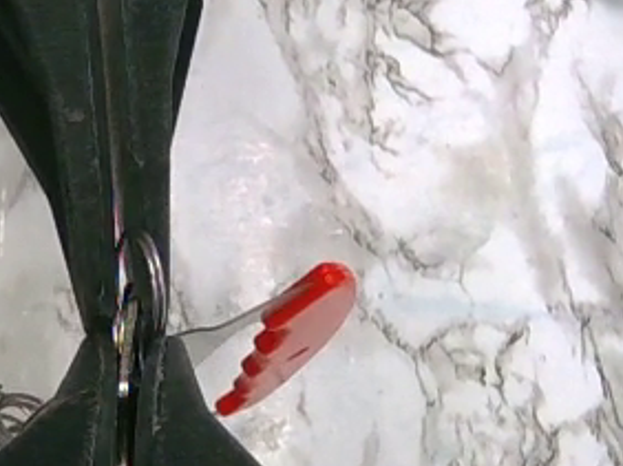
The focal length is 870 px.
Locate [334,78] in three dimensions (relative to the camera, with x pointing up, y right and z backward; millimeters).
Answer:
(68, 9, -388)

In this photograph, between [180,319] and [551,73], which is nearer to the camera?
[180,319]

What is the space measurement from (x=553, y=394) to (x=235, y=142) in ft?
0.528

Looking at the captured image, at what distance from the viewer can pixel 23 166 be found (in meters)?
0.347

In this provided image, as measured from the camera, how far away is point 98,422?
0.101 metres

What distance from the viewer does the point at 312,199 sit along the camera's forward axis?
1.195 ft

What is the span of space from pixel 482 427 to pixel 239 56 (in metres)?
0.185

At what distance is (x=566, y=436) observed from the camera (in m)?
0.346

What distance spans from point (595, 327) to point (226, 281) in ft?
0.485

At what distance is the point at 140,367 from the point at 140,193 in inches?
1.06

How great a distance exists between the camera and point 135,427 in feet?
0.339

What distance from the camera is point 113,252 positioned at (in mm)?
135

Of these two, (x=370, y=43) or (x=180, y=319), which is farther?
(x=370, y=43)

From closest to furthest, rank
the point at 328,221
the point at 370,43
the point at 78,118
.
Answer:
the point at 78,118 → the point at 328,221 → the point at 370,43

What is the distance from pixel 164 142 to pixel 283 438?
8.40 inches

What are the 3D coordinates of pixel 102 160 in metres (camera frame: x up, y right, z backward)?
(0.011, -0.032, -0.130)

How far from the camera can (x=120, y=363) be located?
12.9 cm

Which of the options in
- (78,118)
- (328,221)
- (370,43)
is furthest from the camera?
(370,43)

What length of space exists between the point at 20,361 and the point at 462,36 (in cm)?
24.2

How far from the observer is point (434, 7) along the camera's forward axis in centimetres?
41.2

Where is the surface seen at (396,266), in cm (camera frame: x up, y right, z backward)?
(-1.3, 3.3, -36.0)

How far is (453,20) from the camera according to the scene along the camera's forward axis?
411 millimetres

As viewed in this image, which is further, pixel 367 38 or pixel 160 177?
pixel 367 38
